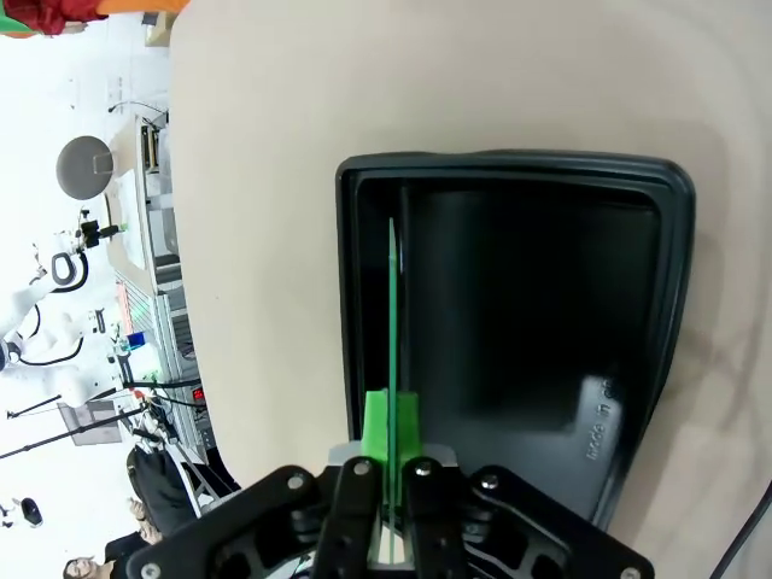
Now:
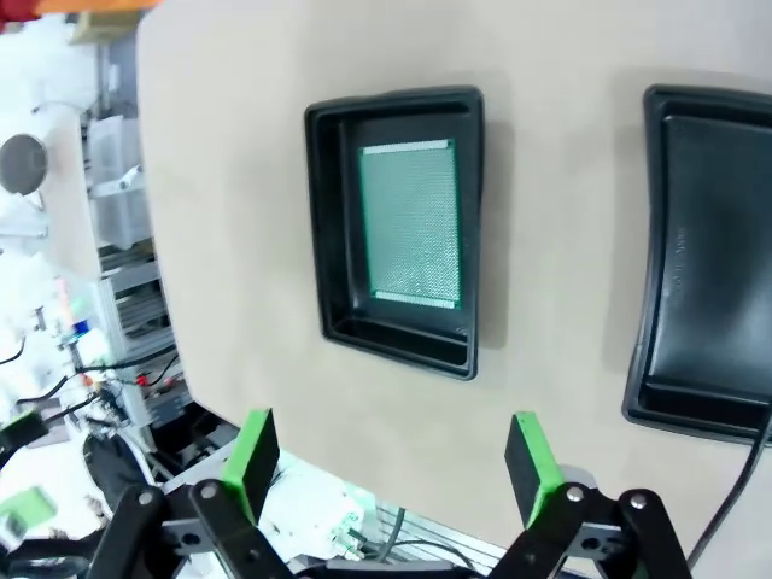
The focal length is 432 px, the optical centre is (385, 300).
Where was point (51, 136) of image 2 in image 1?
[116, 140]
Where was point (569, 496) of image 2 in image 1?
on the gripper
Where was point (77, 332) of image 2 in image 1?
[131, 344]
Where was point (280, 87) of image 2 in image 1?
[315, 117]
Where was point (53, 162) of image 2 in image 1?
[117, 167]
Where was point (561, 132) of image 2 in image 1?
out of view
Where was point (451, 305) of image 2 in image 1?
hidden
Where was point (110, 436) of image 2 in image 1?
[158, 450]
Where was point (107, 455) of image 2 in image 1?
[151, 471]
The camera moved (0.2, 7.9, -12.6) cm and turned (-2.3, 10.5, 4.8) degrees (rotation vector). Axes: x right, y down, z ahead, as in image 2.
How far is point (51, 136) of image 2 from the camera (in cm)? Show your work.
Match in image 1: (116, 140)
Lens distortion: too large to triangulate
Estimated depth ≈ 120.8 cm
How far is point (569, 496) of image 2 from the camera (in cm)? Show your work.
Match in image 1: it moves with the camera, so can't triangulate
Estimated depth ≈ 9.2 cm
